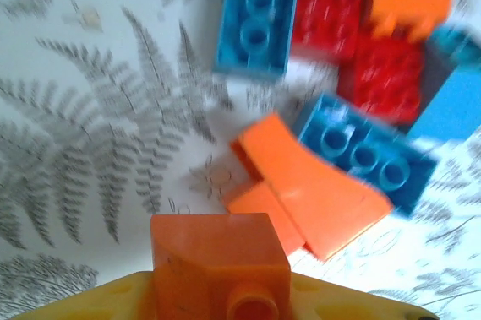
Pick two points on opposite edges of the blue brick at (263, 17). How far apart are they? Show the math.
Actual span ~ 3.1 cm
Opposite edges: (223, 12), (292, 22)
Span in the image = sqrt((292 - 223)**2 + (22 - 12)**2) = 70 px
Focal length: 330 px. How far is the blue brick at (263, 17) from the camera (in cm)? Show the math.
Depth = focal length * actual span / span in the image = 330 * 3.1 / 70 = 14.6 cm
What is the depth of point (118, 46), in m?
0.16
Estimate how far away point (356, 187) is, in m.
0.14
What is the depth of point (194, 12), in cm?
16.3
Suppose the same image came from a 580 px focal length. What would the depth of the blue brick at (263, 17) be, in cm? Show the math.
Depth = focal length * actual span / span in the image = 580 * 3.1 / 70 = 25.7 cm
